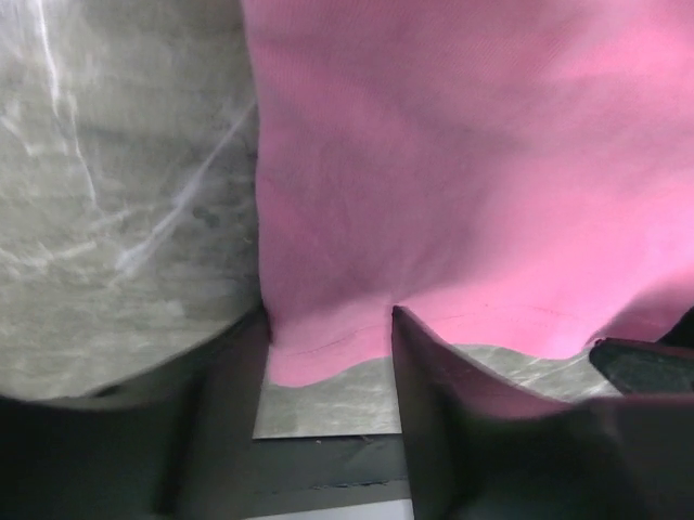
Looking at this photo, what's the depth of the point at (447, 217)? approximately 0.130 meters
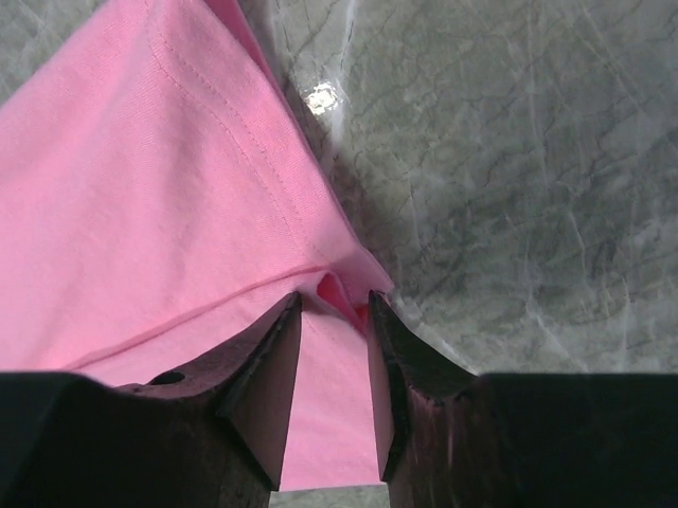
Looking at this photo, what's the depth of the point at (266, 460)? approximately 0.094 meters
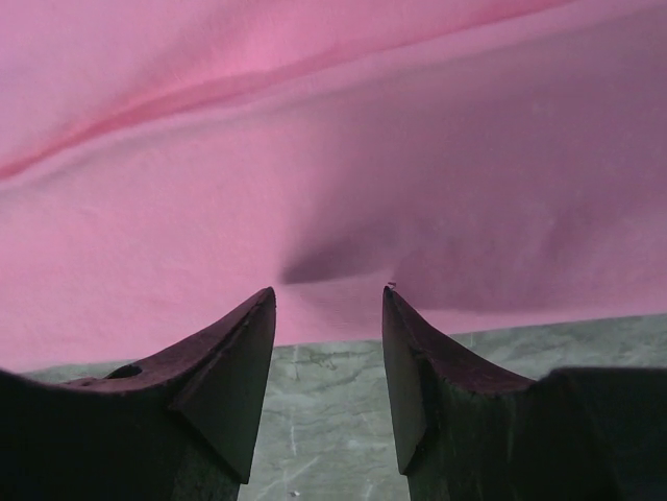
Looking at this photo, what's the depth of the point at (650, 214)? approximately 0.129 meters
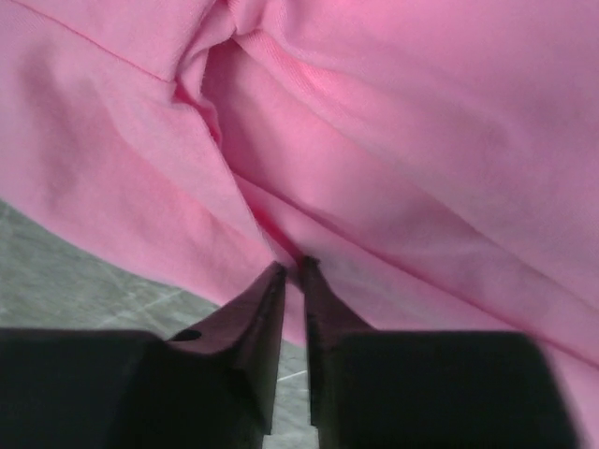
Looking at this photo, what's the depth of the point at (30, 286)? approximately 0.198 meters
